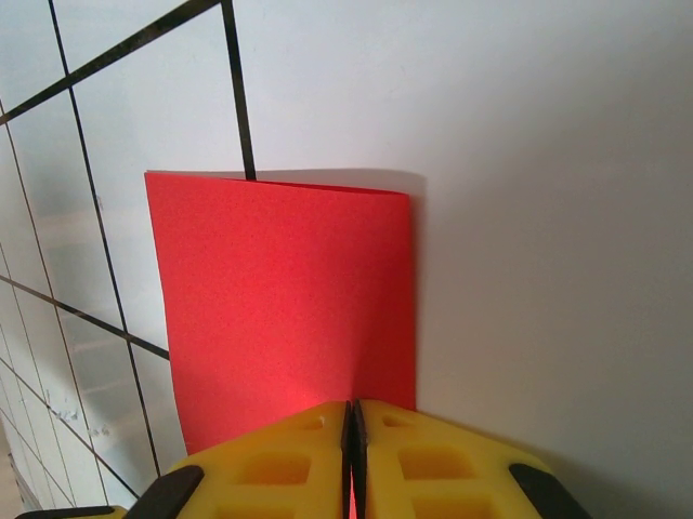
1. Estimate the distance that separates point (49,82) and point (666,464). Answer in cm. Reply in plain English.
As the crow flies, point (49,82) to point (666,464) is 21.7 cm.
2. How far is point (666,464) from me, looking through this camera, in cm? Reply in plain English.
The distance from the camera to point (666,464) is 5.6 cm.
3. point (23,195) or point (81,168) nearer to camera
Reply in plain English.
The nearer to the camera, of point (23,195) and point (81,168), is point (81,168).
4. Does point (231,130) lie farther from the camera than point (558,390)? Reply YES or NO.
YES.
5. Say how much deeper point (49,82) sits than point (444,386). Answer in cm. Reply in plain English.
Behind point (444,386), at a greater camera distance, sits point (49,82), by 8.9 cm.
